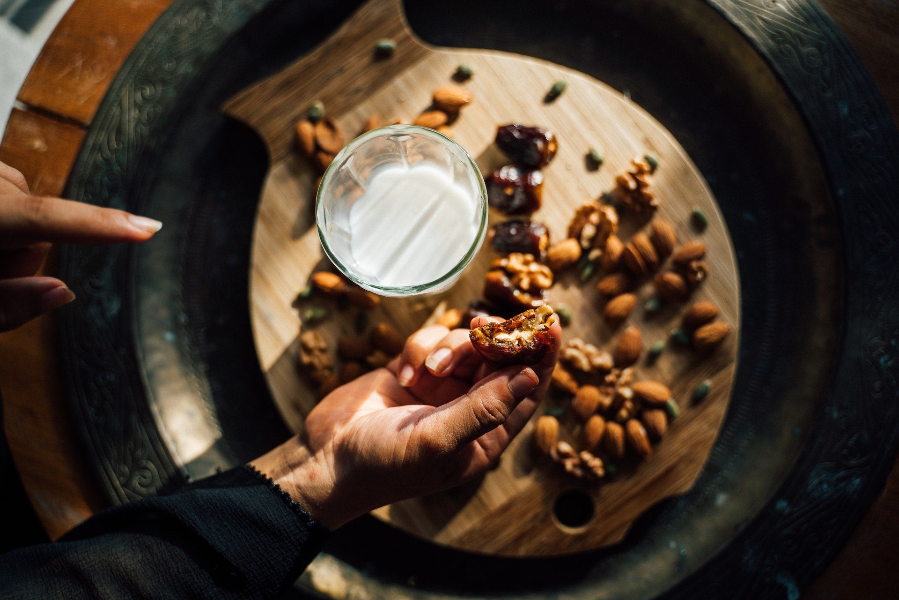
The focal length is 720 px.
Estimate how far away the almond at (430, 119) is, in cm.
43.6
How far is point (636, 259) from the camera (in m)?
0.43
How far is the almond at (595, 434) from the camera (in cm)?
43.0
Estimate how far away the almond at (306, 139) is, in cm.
43.8
